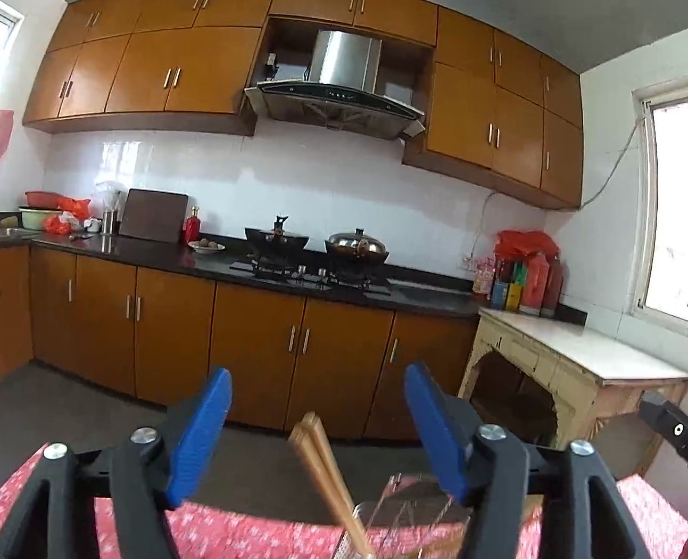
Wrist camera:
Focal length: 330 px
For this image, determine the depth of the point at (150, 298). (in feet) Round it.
4
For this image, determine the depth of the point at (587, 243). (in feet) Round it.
5
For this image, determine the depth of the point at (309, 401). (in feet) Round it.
4
